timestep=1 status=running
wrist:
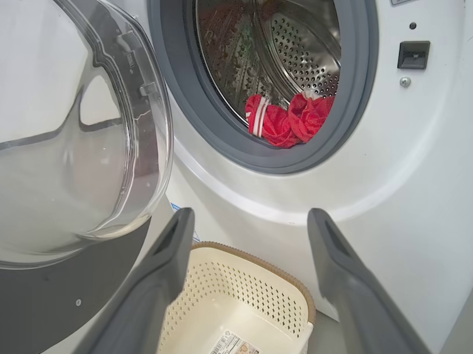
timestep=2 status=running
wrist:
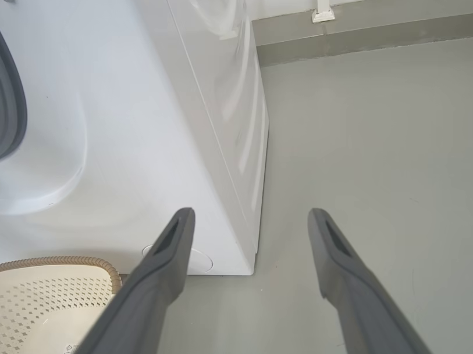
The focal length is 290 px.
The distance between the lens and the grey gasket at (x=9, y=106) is 261mm.
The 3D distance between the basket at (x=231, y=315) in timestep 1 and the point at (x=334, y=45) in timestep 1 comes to 571mm.
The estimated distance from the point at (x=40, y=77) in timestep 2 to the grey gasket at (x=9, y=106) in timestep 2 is 56mm.
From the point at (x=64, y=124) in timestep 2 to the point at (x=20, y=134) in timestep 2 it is 64mm.
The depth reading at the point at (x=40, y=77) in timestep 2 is 236mm.
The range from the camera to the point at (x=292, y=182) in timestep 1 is 401mm.
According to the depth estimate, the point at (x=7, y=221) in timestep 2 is 405mm from the camera.
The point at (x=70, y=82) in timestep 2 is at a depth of 226mm.
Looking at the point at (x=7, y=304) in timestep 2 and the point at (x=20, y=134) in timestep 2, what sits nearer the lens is the point at (x=20, y=134) in timestep 2.
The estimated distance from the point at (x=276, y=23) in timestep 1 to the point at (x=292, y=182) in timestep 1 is 413mm.
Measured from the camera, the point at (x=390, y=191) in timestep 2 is 498mm away.
